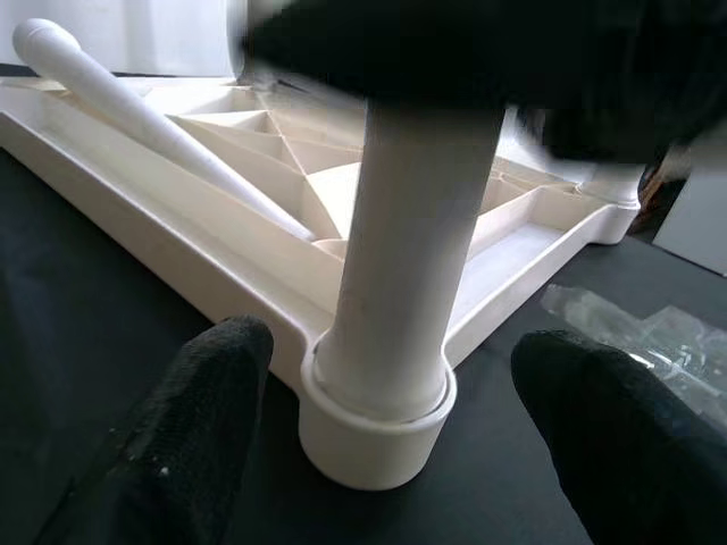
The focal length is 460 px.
closest to lens, the spot at pixel (x=511, y=185) or the spot at pixel (x=690, y=315): The spot at pixel (x=690, y=315)
camera depth of the spot at pixel (x=625, y=390): 7.0 centimetres
the spot at pixel (x=315, y=357) depth estimate: 15.8 centimetres
farther object (the spot at pixel (x=342, y=397) | the spot at pixel (x=33, y=375)): The spot at pixel (x=33, y=375)
the spot at pixel (x=354, y=451) depth from viewpoint: 15.1 centimetres
